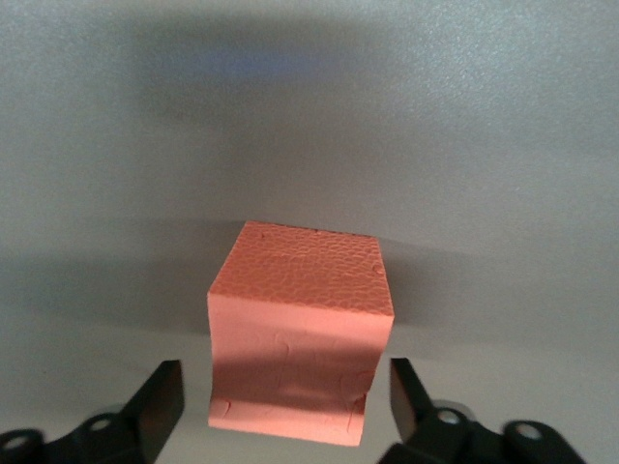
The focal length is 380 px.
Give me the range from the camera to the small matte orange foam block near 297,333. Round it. I'd estimate 13 centimeters.
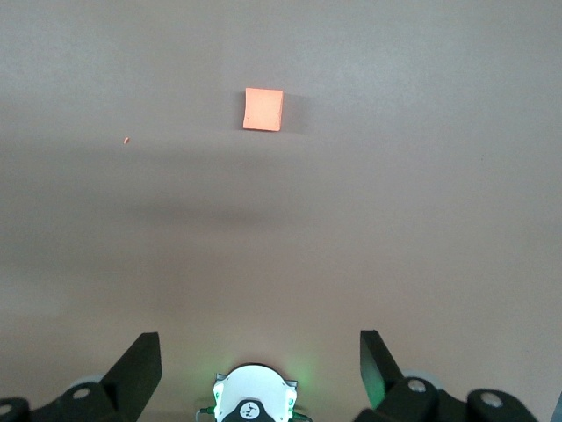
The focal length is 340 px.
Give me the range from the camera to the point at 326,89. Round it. I'd estimate 59 centimeters.
